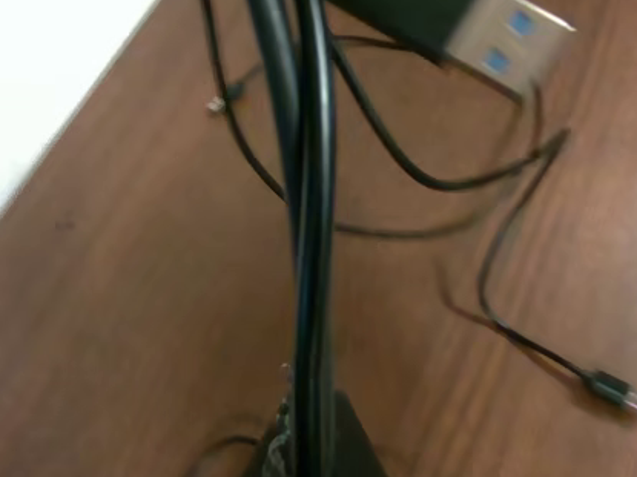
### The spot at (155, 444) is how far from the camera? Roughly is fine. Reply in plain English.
I'd say 30 cm.

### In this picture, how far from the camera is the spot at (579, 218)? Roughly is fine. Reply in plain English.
The camera is 28 cm from the spot at (579, 218).

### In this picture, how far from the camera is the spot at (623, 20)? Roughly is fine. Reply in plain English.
Roughly 34 cm from the viewpoint.

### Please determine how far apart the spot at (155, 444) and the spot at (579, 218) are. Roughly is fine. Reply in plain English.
roughly 28 cm

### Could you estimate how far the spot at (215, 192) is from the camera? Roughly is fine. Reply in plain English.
Around 37 cm.

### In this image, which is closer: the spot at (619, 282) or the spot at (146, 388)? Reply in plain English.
Looks like the spot at (619, 282).

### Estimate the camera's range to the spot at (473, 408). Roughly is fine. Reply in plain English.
The spot at (473, 408) sits about 26 cm away.

